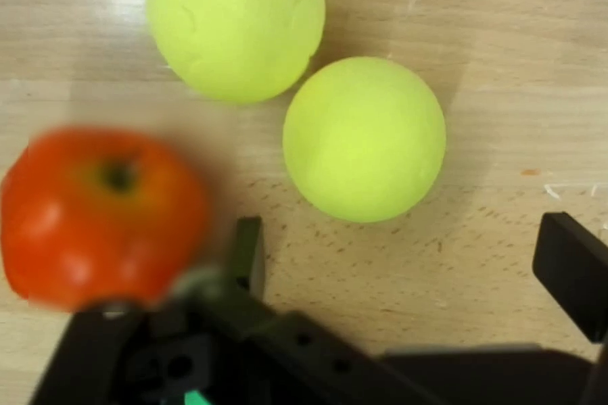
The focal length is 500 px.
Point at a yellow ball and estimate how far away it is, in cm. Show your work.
Pixel: (235, 23)
Endpoints: (155, 38), (320, 38)
Size in pixels = 320 - 155 = 165 px
Actual size ≈ 5.4 cm
Distance = focal length * actual size / size in pixels = 500 * 5.4 / 165 = 16.4 cm
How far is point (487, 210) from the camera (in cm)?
21.2
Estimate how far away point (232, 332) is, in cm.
9.6
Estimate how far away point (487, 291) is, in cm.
22.3
